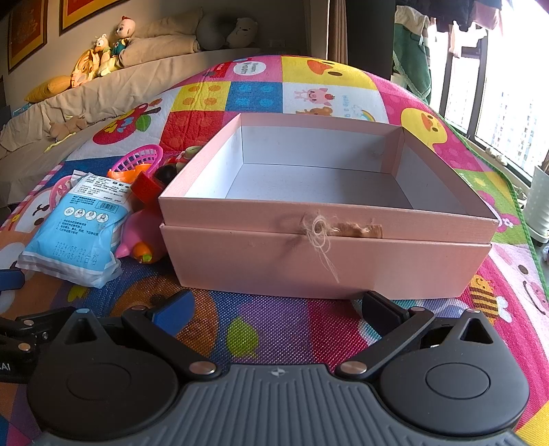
As the crow flies, point (x=462, y=64) to the pink box at (x=325, y=234) is 299.0 cm.
Measured from the camera, the farther of the pink box at (x=325, y=234) and point (x=393, y=137) is point (x=393, y=137).
Point (x=308, y=20) sits 69.4 cm from the camera.
distance from point (x=269, y=153) to point (x=369, y=213) is roughly 22.1 cm
